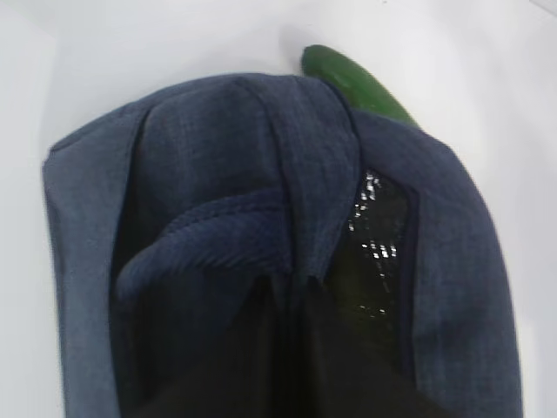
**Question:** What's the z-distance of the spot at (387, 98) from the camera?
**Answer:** 34.3 cm

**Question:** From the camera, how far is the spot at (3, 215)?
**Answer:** 23.5 cm

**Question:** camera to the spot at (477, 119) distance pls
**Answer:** 43.3 cm

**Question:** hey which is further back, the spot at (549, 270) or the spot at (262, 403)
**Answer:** the spot at (549, 270)

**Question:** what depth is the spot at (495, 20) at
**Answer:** 45.5 cm

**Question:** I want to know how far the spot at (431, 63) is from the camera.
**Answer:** 40.4 cm

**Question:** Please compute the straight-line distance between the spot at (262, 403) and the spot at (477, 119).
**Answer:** 43.3 cm

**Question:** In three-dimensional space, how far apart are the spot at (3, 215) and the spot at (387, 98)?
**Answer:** 27.4 cm

